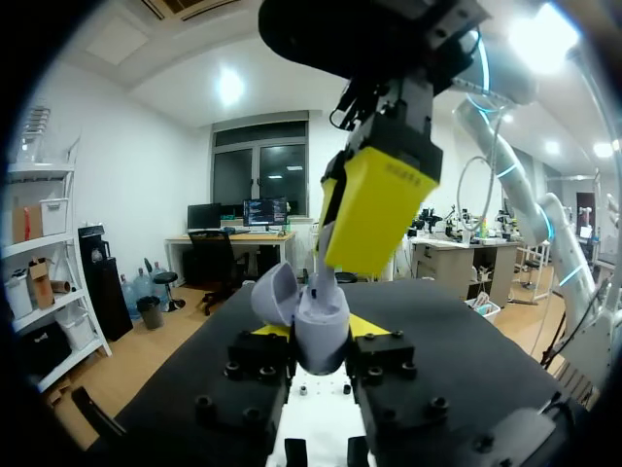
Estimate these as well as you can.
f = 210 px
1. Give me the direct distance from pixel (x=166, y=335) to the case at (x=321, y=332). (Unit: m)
1.998
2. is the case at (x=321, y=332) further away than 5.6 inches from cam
no
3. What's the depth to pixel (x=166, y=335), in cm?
128.4
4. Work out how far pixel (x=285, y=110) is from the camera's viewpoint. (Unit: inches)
102.0
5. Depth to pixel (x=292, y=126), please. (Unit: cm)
282.6
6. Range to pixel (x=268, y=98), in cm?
220.2
